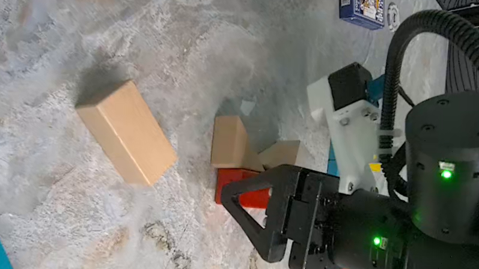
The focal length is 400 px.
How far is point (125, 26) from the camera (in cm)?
28.1
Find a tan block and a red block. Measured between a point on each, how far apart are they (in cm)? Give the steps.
Tan block: pixel (117, 118), depth ≈ 24.9 cm
Red block: pixel (253, 199), depth ≈ 34.1 cm
Difference across the image ≈ 9.4 cm
Depth difference = 34.1 − 24.9 = 9.2 cm
Straight-line distance = √(difference across the image² + depth difference²) = √(9.4² + 9.2²) = 13.2 cm
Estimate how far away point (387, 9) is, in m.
0.594
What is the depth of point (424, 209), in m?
0.231
